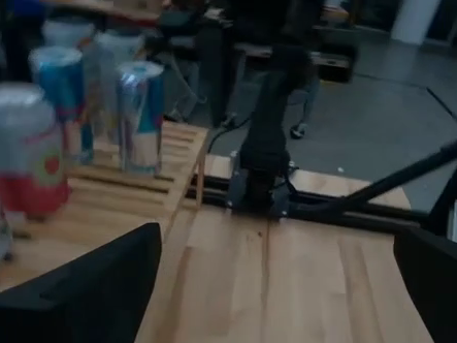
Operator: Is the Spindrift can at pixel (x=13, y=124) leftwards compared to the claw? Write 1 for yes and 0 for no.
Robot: 1
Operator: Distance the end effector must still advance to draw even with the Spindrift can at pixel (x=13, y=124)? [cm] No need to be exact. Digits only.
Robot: 20
